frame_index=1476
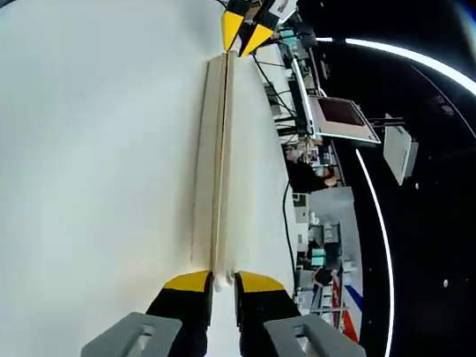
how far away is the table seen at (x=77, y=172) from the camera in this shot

Approximately 60 mm.

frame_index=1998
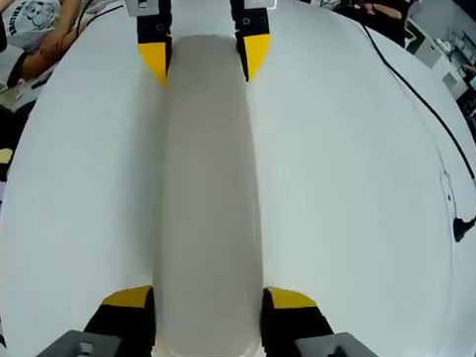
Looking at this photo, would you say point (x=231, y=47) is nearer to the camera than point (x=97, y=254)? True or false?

False.

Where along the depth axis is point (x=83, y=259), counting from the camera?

Approximately 111 mm.

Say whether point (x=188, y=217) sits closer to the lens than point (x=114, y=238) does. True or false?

True.

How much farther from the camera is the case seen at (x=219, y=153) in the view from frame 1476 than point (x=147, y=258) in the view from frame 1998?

26 mm.

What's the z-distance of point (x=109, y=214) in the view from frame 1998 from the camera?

Approximately 128 mm.

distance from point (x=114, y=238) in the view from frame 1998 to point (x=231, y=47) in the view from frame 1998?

Approximately 171 mm.

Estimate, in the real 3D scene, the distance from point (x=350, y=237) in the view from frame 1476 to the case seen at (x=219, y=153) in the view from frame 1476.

Approximately 5610 mm.

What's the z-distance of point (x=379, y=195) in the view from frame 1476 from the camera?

Approximately 3477 mm.

